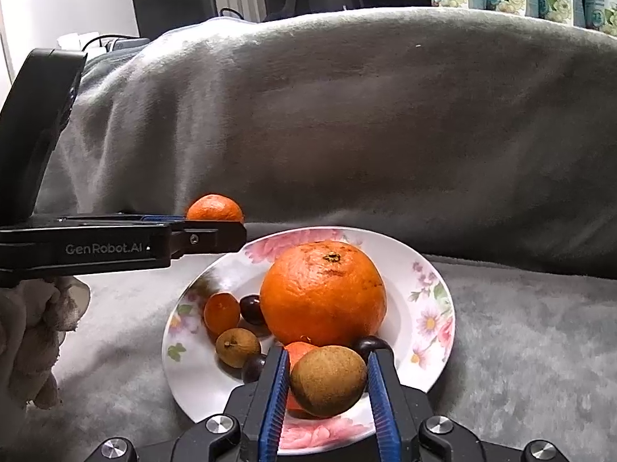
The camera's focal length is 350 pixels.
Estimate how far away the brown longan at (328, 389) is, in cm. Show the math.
Actual size ~ 2.6 cm
Edges: (328, 345), (328, 418)
Size in the image = 418 - 345 = 73 px
Depth = focal length * actual size / size in the image = 350 * 2.6 / 73 = 12.5 cm
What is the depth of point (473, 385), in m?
0.181
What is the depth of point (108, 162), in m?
0.321
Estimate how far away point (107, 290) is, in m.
0.297
